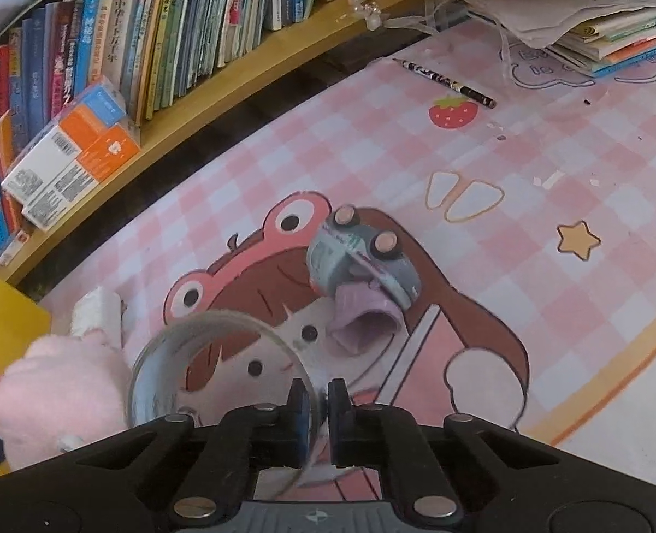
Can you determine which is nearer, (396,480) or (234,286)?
(396,480)

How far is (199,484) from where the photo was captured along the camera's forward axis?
58 mm

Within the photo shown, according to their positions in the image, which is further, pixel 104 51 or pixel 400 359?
pixel 104 51

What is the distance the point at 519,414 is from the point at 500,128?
0.628ft

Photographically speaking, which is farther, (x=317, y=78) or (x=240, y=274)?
(x=317, y=78)

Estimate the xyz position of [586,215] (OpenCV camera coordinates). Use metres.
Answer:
(0.145, -0.030, 0.196)

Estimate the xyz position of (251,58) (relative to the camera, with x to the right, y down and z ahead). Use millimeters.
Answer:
(-77, -218, 381)

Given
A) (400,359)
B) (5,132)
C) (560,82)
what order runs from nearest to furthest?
(400,359)
(560,82)
(5,132)

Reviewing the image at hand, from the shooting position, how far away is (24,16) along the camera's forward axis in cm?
25.9

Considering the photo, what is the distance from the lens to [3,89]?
0.963 feet

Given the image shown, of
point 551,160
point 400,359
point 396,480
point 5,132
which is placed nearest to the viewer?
point 396,480

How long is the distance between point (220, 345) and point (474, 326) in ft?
0.490

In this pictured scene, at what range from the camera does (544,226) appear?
0.203 metres

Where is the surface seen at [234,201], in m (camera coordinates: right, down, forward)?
(-0.074, -0.052, 0.317)

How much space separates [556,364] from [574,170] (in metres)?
0.125

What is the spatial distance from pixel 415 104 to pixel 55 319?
38.7 centimetres

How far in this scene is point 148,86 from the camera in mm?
371

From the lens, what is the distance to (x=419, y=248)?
227 millimetres

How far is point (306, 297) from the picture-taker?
238 mm

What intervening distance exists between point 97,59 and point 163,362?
0.349 metres

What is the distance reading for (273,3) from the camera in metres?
0.375

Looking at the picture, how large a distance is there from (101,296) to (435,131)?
0.280 m

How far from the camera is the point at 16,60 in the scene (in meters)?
0.283
